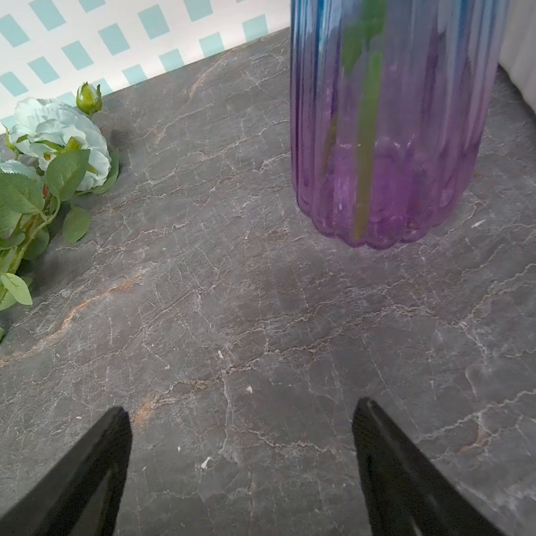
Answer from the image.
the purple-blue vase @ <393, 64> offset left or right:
Right: 0.065 metres
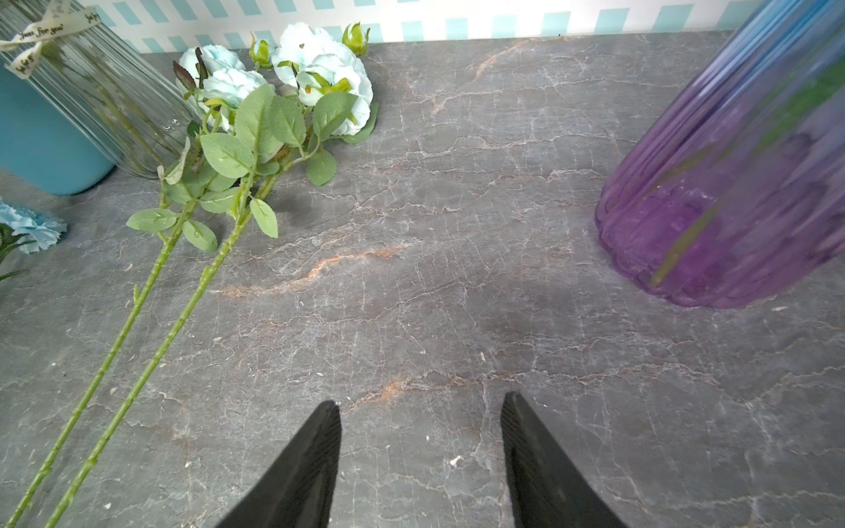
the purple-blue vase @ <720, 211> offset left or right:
Right: 0.154 metres
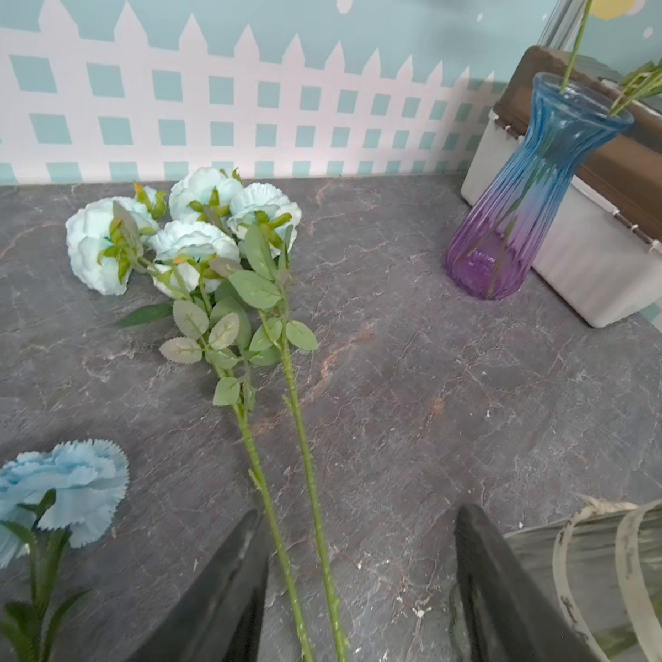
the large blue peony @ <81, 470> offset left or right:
Left: 0.161 metres
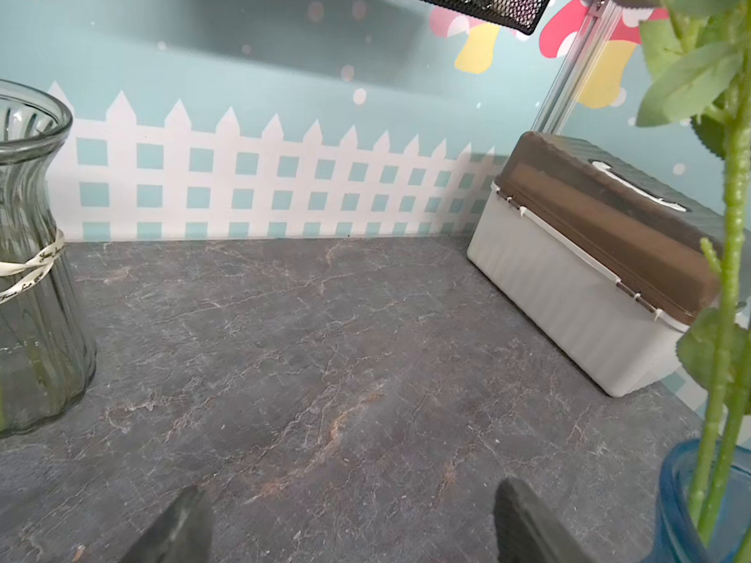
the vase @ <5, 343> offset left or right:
Left: 0.219 metres
